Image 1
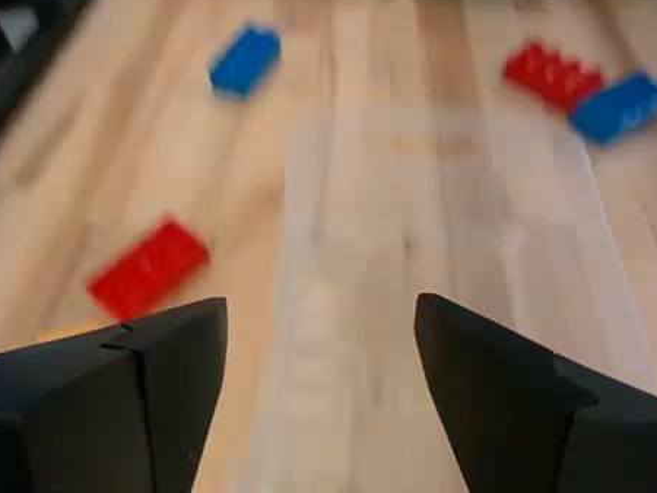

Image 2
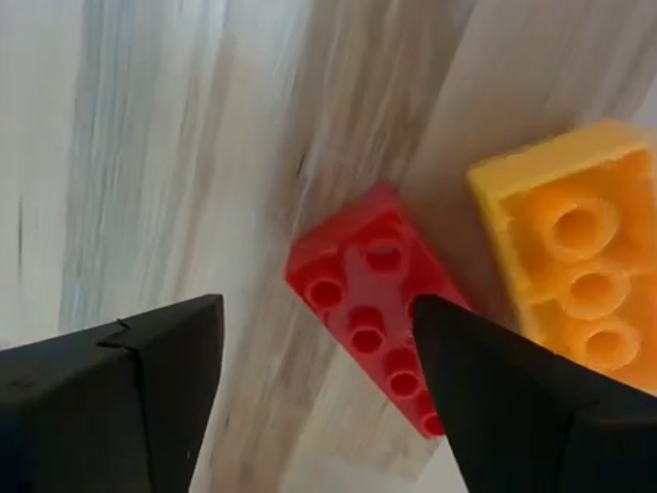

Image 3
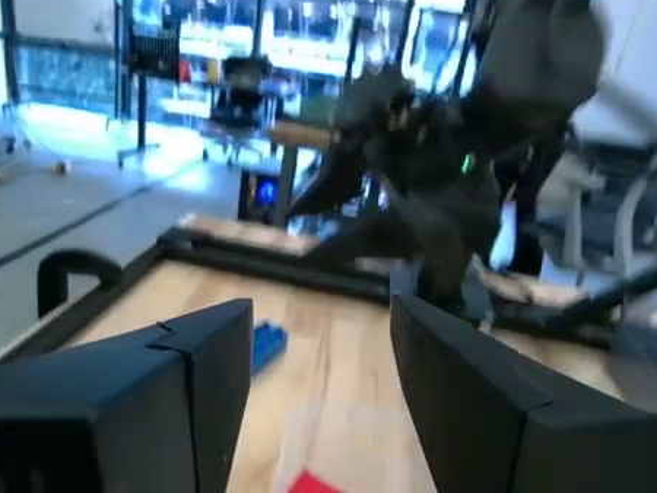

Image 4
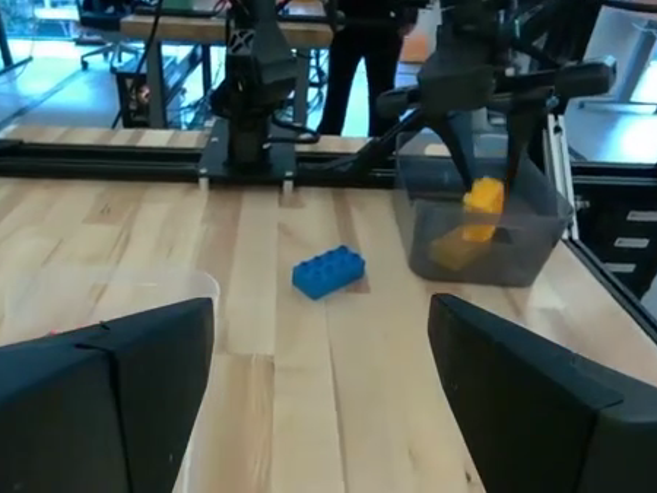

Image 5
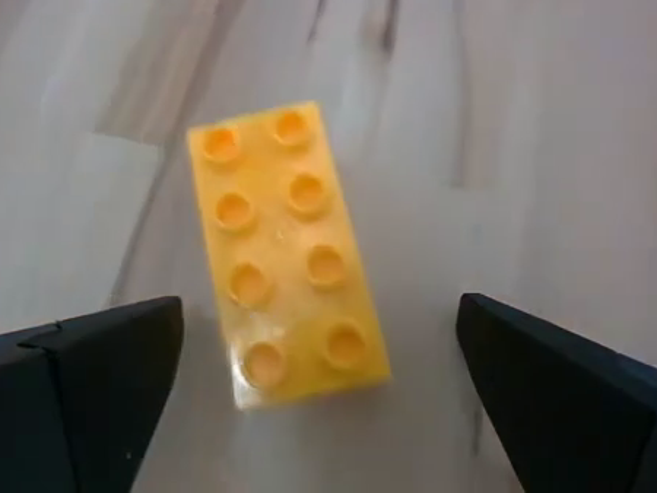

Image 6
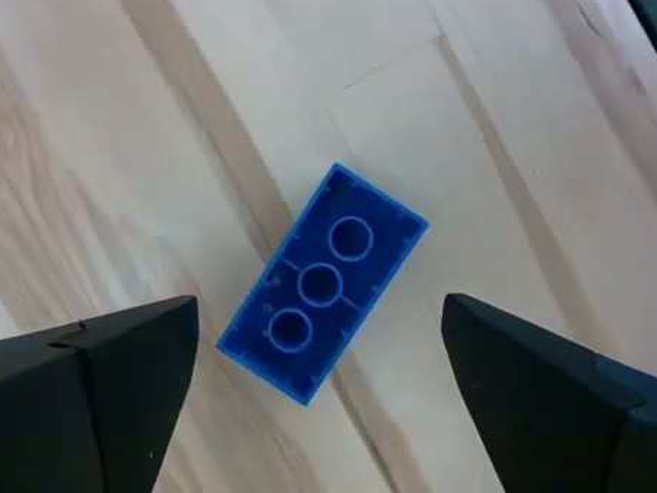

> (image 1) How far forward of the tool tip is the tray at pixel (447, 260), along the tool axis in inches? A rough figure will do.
about 6 inches
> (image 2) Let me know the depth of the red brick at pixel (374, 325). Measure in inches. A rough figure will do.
about 4 inches
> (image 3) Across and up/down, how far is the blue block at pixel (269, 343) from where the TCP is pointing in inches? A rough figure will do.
left by 1 inch, then down by 8 inches
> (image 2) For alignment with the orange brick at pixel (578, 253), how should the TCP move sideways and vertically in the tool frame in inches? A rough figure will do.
right by 2 inches, then up by 1 inch
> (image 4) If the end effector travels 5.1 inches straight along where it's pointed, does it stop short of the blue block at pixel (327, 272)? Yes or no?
yes
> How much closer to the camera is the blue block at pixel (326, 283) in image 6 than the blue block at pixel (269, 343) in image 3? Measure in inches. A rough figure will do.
13 inches
